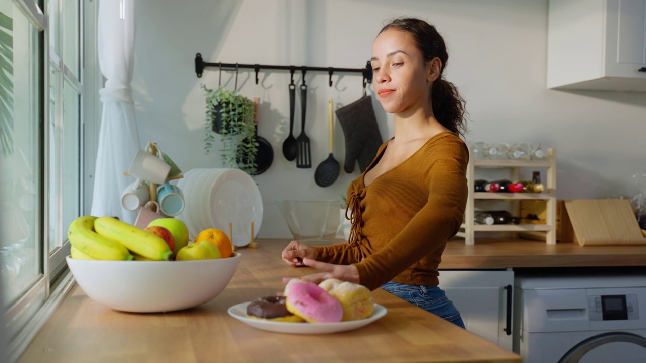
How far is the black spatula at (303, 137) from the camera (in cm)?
235.5
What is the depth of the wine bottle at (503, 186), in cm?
223.8
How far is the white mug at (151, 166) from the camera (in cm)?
149.4
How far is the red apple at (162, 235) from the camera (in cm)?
84.8
